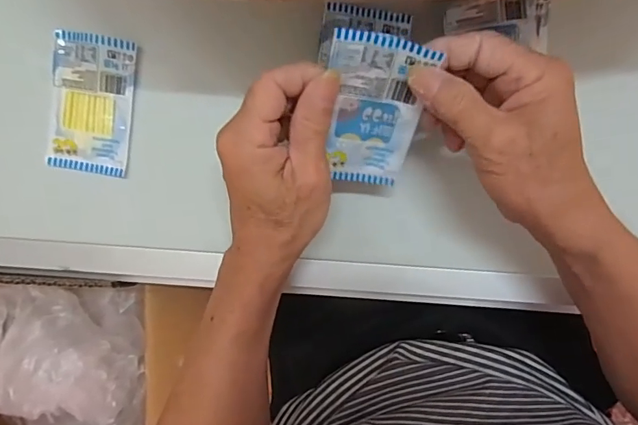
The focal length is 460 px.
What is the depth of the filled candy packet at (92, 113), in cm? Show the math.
Edges: (96, 34), (86, 172)
Actual size: about 10.8 cm
Size in the image = sqrt((96 - 86)^2 + (172 - 34)^2) = 138 px
Distance from the camera = focal length * actual size / size in the image = 460 * 10.8 / 138 = 36.0 cm
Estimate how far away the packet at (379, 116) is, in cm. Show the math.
Edges: (384, 33), (384, 185)
Actual size: about 9.8 cm
Size in the image = 185 - 33 = 152 px
Distance from the camera = focal length * actual size / size in the image = 460 * 9.8 / 152 = 29.7 cm
